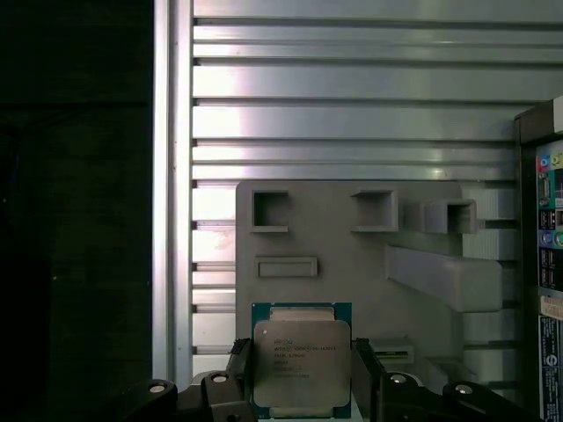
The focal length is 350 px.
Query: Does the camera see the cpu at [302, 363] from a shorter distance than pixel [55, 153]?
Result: Yes.
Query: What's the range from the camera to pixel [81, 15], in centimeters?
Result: 116 centimeters.
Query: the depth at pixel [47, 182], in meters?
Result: 1.16 meters.
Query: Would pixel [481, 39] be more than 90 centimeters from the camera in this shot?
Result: No.
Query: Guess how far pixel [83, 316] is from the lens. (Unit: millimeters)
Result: 1154 millimeters.
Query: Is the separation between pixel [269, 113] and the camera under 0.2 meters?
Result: No.
